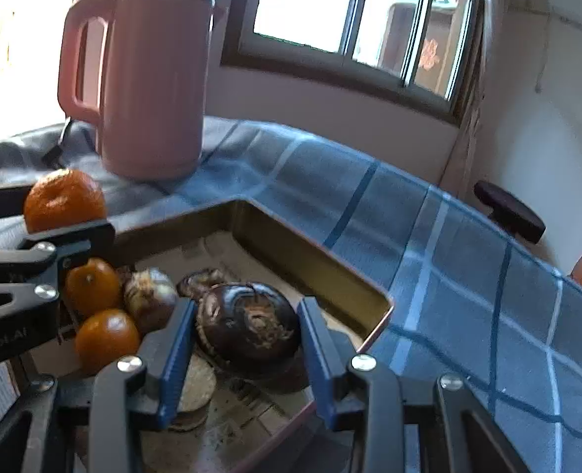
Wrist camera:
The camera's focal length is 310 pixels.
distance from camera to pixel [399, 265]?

29.7 cm

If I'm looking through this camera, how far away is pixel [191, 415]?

11.2 cm

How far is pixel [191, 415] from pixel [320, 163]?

32.0 cm

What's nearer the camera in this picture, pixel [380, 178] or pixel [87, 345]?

pixel [87, 345]

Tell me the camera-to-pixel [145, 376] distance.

7.1 cm

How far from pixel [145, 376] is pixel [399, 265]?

27.2 cm

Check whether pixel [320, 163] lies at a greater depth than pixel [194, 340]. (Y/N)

Y

